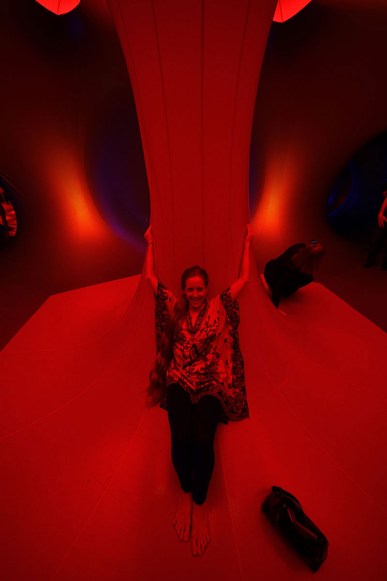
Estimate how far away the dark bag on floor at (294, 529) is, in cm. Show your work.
Edges: (268, 494), (325, 559)
Real size ≈ 27.4 cm
Size in pixels = √((325 - 268)² + (559 - 494)²) = 86 px
Focal length ≈ 270 px
Distance from the camera = focal length × real size / size in pixels = 270 × 27.4 / 86 = 86.0 cm
